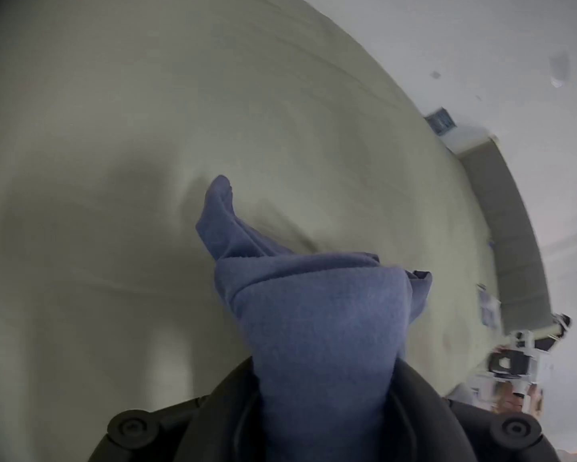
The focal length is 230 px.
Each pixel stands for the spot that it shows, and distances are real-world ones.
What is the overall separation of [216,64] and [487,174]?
150.3 cm

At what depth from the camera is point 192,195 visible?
0.146m

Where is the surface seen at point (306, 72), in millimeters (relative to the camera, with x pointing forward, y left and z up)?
(269, -16, 221)

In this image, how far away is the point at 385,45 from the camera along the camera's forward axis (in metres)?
0.706

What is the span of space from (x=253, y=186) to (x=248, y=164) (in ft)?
0.063

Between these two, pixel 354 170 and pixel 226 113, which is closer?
pixel 226 113

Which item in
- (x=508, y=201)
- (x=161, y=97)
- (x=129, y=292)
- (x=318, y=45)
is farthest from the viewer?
(x=508, y=201)

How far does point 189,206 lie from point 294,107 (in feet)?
0.532

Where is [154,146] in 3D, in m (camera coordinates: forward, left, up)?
(0.141, 0.098, 0.060)

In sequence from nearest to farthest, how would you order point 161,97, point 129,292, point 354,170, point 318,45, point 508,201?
1. point 129,292
2. point 161,97
3. point 354,170
4. point 318,45
5. point 508,201

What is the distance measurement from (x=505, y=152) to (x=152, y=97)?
1.800 metres

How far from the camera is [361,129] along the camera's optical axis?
0.299m

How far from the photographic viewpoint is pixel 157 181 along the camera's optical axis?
0.136 metres

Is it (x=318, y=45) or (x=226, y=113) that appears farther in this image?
(x=318, y=45)

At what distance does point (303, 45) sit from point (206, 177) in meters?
0.319

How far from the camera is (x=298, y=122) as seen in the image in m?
0.224

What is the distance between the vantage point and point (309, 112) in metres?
0.240

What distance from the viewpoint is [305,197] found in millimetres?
198

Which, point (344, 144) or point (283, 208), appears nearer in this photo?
point (283, 208)

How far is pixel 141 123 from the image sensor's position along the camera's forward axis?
0.139 meters

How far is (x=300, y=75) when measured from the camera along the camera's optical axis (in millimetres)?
259

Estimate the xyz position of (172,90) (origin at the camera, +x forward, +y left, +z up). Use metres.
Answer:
(0.159, 0.105, 0.120)

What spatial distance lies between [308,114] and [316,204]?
4.49 inches
